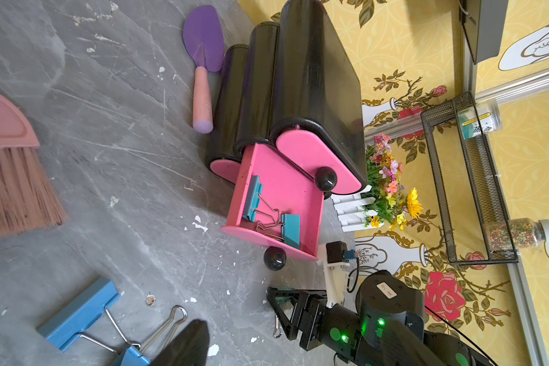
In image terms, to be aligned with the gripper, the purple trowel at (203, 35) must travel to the right.
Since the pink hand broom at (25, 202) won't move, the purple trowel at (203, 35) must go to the left in the image to meet it.
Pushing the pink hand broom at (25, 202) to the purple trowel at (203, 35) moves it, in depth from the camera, farther
